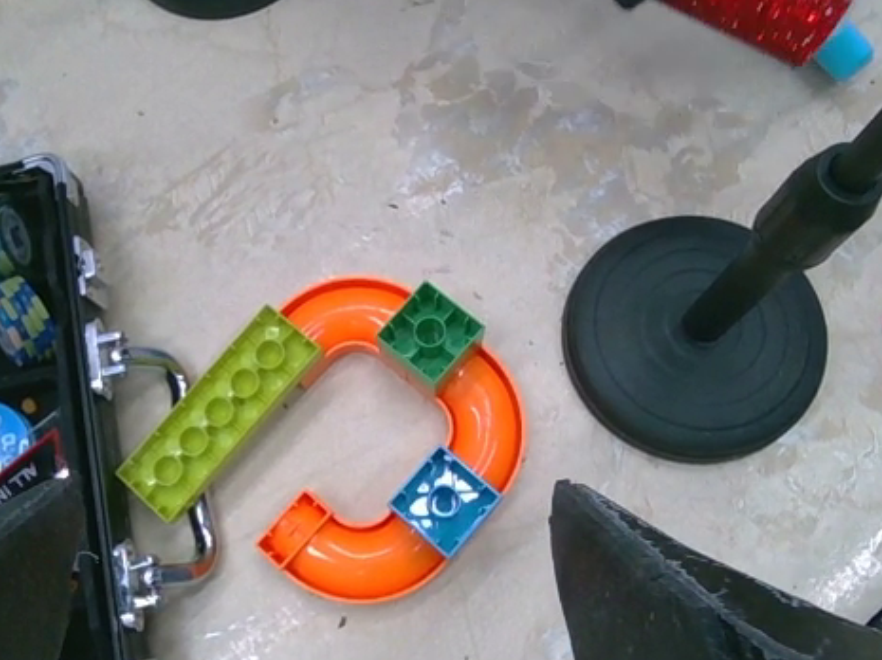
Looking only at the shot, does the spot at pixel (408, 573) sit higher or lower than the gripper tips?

lower

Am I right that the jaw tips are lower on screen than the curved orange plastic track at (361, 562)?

no

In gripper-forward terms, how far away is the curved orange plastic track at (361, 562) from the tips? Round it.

about 3 inches

